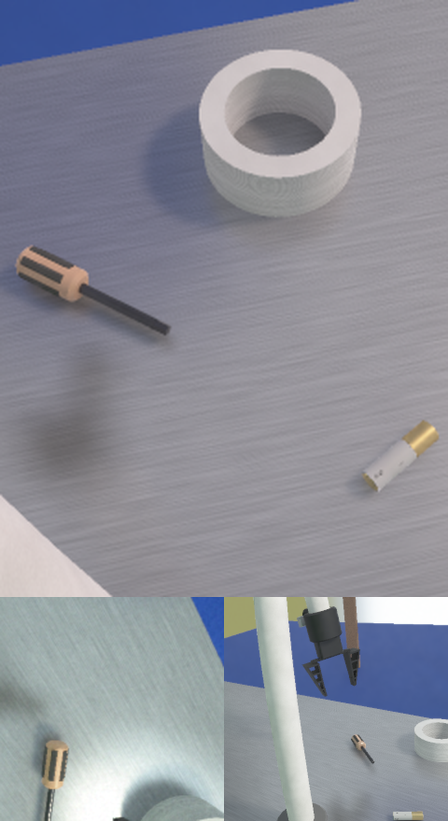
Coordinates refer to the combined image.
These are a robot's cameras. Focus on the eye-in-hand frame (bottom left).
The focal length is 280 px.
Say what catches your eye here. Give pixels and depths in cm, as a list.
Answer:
- screwdriver (53, 778): 27.4 cm

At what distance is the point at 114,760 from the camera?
0.323 meters

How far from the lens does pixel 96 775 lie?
0.318m

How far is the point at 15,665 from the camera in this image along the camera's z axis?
26.5 cm

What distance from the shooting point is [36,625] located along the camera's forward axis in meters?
0.266

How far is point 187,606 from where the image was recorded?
0.321 meters

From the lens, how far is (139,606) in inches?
11.88
